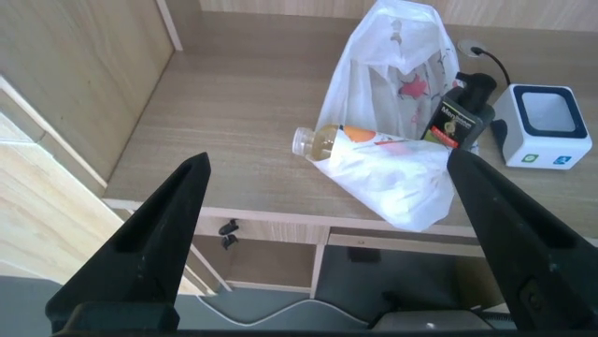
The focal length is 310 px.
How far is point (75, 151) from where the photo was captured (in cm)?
35.7

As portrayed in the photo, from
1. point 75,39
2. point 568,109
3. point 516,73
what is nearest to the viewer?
point 75,39

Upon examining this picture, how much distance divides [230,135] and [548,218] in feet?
1.395

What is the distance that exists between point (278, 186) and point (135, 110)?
25.8 cm

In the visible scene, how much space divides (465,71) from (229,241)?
0.516 meters

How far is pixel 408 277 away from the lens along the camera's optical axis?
1.030 meters

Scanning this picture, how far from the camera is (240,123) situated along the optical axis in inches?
19.02

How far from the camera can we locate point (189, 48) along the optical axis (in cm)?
58.4

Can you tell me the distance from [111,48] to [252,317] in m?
0.834

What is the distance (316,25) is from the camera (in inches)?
25.13

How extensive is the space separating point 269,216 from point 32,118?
27.4 centimetres

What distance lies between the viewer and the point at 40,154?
33.4 cm

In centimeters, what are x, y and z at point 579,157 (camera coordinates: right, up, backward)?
(38.7, 2.4, -42.2)

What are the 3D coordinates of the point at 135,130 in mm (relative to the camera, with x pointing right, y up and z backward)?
(-249, 67, -468)

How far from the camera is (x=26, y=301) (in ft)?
3.412

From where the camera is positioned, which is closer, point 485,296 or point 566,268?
point 566,268

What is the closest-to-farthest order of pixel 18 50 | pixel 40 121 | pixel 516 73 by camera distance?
pixel 18 50
pixel 40 121
pixel 516 73

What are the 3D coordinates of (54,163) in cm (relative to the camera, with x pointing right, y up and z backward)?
(-27.7, 1.3, -34.7)

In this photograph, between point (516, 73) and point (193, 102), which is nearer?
point (193, 102)

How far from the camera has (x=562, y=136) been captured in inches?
16.13

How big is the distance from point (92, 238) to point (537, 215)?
64.2 centimetres

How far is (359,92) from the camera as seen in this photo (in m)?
0.486
